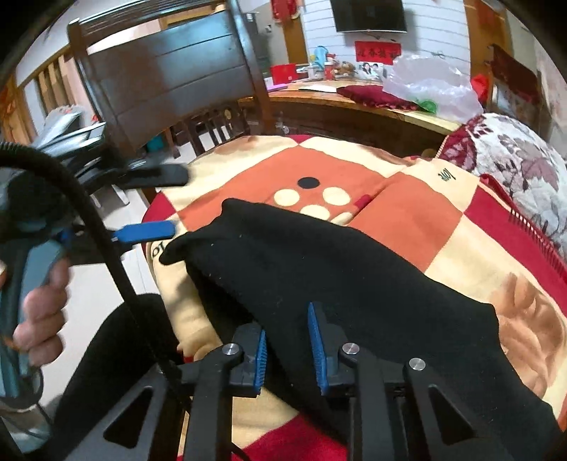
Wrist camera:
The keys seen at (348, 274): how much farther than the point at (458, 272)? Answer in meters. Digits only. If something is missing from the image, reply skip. skip
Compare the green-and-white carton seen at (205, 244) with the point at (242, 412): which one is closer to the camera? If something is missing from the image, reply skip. skip
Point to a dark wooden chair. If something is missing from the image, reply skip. (169, 82)
